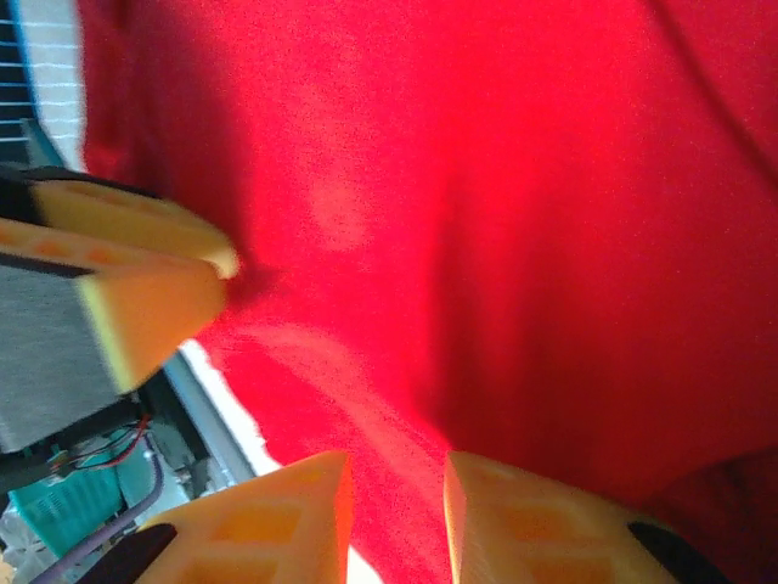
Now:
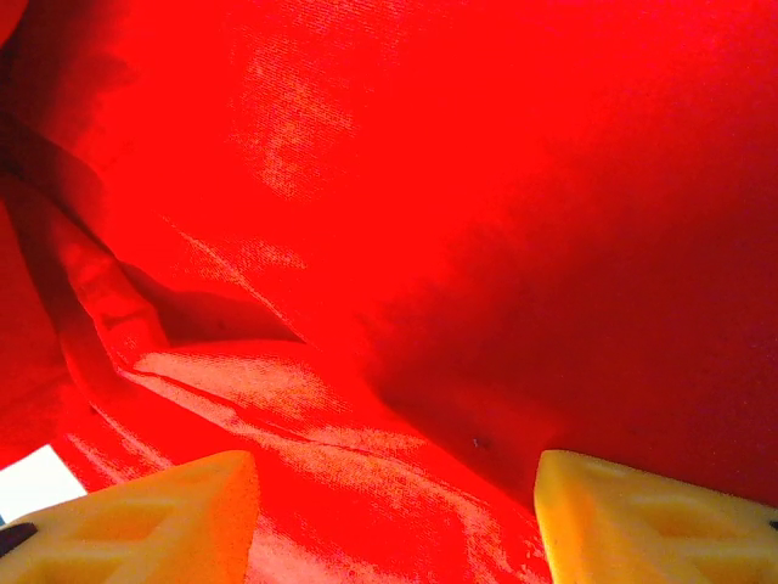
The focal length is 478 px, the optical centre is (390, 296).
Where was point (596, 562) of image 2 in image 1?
on the gripper
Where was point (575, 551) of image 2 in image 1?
on the gripper
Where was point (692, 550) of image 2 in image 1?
on the gripper
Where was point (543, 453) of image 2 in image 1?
on the gripper
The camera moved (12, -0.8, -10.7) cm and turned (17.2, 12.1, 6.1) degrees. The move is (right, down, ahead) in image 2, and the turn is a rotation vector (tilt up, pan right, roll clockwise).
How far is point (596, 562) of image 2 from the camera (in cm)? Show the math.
Match in image 1: it moves with the camera, so can't triangulate
Estimated depth: about 6.8 cm
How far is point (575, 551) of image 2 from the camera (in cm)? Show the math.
Match in image 1: it moves with the camera, so can't triangulate
Estimated depth: about 7.5 cm
